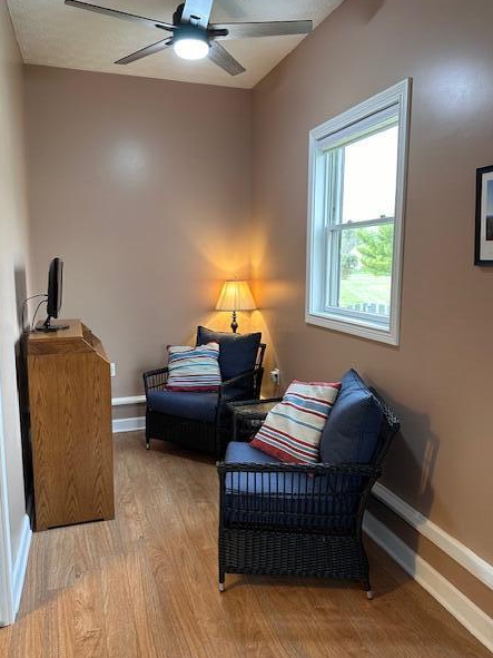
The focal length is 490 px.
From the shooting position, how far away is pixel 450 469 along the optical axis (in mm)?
2096

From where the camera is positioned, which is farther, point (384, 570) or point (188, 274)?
point (188, 274)

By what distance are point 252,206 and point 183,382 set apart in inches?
66.5

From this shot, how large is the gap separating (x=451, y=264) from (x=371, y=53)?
125 centimetres

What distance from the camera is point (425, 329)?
87.0 inches

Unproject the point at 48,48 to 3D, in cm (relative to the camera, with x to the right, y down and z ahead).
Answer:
(-135, -192, 333)

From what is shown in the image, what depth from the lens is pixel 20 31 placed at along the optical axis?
10.1 feet

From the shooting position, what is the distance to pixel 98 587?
2.20m

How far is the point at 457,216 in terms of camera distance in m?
2.01

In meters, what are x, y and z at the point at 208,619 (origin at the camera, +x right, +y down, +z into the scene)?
(-0.15, 1.19, 2.01)

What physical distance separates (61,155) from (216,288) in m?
1.62

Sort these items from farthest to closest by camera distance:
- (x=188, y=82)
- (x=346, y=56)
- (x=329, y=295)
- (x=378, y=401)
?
(x=188, y=82) → (x=329, y=295) → (x=346, y=56) → (x=378, y=401)

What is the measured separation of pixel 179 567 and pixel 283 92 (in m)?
3.16

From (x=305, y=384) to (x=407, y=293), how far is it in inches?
28.4

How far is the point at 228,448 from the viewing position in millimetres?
2583

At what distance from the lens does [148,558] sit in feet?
7.92

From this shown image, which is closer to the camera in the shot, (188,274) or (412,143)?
(412,143)

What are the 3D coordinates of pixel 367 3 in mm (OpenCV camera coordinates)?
(625, -1675, 2523)

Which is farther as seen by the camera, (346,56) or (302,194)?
(302,194)

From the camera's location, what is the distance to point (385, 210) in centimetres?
266

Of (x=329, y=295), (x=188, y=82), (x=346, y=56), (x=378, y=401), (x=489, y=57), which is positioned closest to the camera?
(x=489, y=57)

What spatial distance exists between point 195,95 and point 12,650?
12.6ft

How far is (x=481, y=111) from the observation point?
1.86 meters
